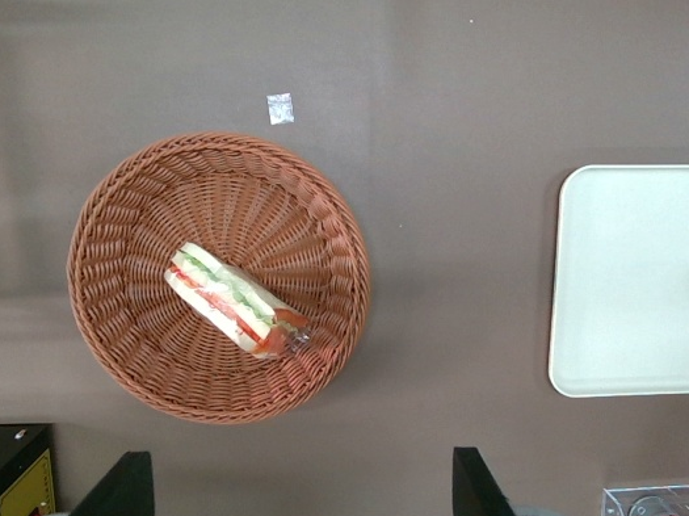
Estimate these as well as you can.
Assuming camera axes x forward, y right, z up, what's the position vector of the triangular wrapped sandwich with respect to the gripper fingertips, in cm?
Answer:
(29.9, -8.0, 2.5)
